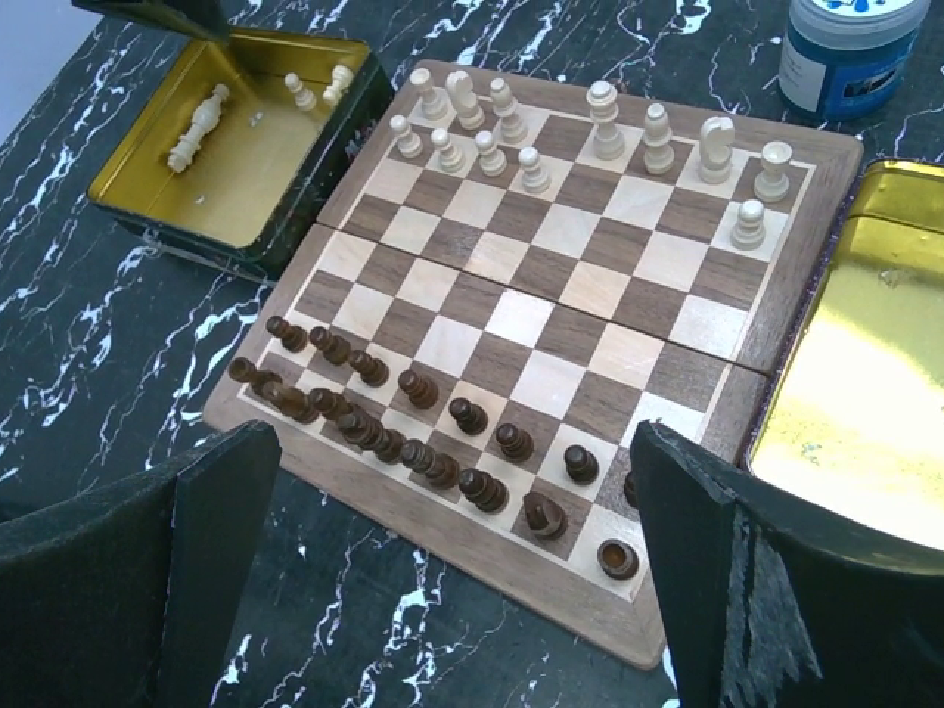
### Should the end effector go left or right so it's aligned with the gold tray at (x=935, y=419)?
Right.

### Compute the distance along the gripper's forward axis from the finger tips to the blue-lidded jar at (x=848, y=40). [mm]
241 mm.

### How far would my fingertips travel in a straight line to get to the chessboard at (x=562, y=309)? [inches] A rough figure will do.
8 in.

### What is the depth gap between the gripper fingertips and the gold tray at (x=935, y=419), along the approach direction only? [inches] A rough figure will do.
3 in.

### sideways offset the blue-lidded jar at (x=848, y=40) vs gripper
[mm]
194 mm right.

